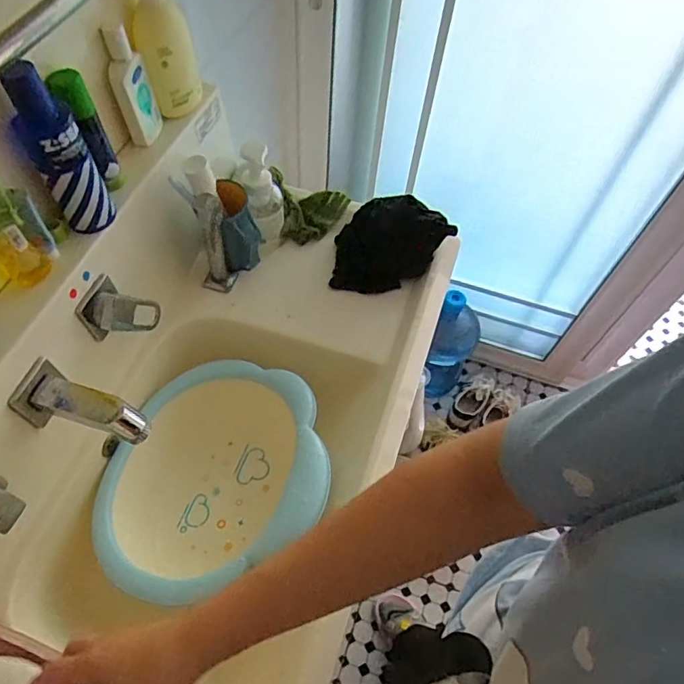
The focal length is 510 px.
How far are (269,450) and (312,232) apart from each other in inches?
13.47

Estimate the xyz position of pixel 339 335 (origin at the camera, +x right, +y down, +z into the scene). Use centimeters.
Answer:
(-0.6, -0.6, 72.4)

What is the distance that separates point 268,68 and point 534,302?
90.0 cm

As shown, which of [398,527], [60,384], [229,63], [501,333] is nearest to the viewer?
[398,527]

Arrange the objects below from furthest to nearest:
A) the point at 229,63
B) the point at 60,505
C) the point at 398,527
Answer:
the point at 229,63
the point at 60,505
the point at 398,527

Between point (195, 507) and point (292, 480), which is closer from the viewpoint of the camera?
point (292, 480)

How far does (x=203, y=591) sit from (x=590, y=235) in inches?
49.80

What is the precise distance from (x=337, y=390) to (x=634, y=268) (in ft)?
2.896

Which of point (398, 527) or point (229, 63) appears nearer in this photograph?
point (398, 527)

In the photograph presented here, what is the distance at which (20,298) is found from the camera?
55.2 centimetres

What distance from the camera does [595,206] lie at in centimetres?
129.7

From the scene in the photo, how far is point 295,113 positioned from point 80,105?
84.1 centimetres

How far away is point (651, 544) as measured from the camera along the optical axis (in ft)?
0.767

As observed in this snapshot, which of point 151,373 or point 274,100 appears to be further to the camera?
point 274,100

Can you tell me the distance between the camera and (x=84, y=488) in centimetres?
60.7

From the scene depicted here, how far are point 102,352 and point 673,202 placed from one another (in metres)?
1.099

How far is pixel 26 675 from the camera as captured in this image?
436 mm

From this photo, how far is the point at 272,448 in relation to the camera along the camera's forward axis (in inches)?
28.59

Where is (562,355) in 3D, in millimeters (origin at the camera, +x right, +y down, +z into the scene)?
(654, 47, 1579)

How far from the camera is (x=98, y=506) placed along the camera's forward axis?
0.602 meters

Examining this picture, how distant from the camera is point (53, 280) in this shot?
56.9 cm

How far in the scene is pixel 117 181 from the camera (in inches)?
24.07

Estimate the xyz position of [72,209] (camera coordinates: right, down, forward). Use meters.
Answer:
(-0.294, -0.143, 0.551)
